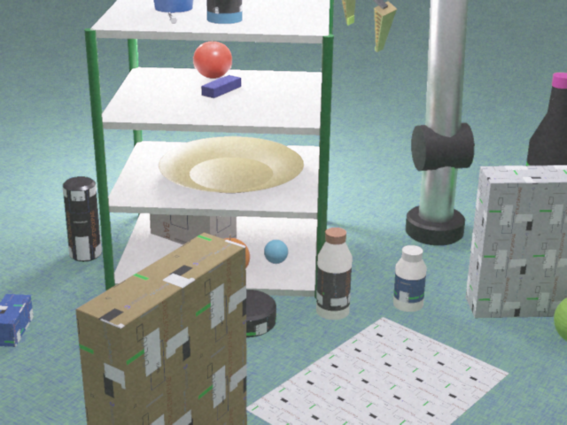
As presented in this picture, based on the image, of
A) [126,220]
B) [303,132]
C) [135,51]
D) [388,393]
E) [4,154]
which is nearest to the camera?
[388,393]

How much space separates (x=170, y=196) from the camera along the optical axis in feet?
4.640

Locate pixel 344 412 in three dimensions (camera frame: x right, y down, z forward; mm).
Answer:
(77, 253, 1174)

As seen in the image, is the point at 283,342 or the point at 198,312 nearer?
the point at 198,312

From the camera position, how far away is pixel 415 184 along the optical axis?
5.982ft

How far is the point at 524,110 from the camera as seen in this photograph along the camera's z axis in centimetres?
223.3

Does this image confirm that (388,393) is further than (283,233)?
No

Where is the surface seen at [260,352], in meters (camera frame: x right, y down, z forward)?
(-0.033, 0.196, 1.291)

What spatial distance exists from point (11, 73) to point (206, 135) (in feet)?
2.322

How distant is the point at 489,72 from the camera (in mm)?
2513

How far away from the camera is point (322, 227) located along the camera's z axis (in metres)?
1.369

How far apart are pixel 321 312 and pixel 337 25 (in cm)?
175.1

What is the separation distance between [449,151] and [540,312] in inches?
12.12

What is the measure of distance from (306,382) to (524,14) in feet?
7.305

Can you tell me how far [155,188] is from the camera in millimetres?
1441

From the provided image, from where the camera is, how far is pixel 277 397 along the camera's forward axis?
1.200 m

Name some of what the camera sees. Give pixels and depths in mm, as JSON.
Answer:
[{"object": "box", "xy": [14, 318], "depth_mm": 1292}, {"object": "bottle", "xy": [409, 280], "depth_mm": 1371}]

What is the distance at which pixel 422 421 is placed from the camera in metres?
1.160
